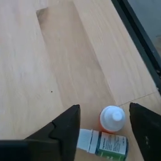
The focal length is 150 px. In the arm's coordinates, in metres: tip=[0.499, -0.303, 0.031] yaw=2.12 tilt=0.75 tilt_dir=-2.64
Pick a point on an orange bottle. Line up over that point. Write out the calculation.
Orange bottle: pixel (112, 119)
Spot straight below the gripper: (100, 113)
Offset right in the picture: about 0.004 m
Offset up in the picture: about -0.012 m
Picture right, in the arm's axes = (cos(yaw), sin(yaw)) = (cos(2.12), sin(2.12)) = (-0.522, 0.853)
Picture up, in the arm's axes = (-sin(yaw), cos(yaw)) = (-0.853, -0.522)
Move = offset right * picture right + offset up * picture up = 0.004 * (-0.522, 0.853) + (-0.012) * (-0.853, -0.522) = (0.008, 0.010) m
Target = tip + move = (0.499, -0.303) + (0.008, 0.010) = (0.507, -0.293) m
Distance to move = sqrt(0.008^2 + 0.010^2) = 0.013 m
Lined up already (within 0.02 m)? 0.013 < 0.02, so yes
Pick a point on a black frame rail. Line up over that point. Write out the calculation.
Black frame rail: pixel (143, 49)
Spot straight below the gripper: (100, 113)
Offset right in the picture: about 0.047 m
Offset up in the picture: about 0.066 m
Picture right, in the arm's axes = (cos(yaw), sin(yaw)) = (cos(2.12), sin(2.12)) = (-0.522, 0.853)
Picture up, in the arm's axes = (-sin(yaw), cos(yaw)) = (-0.853, -0.522)
Move = offset right * picture right + offset up * picture up = 0.047 * (-0.522, 0.853) + 0.066 * (-0.853, -0.522) = (-0.081, 0.006) m
Target = tip + move = (0.499, -0.303) + (-0.081, 0.006) = (0.418, -0.297) m
Distance to move = sqrt((-0.081)^2 + 0.006^2) = 0.081 m
Lined up already (within 0.02 m)? 0.081 >= 0.02, so no
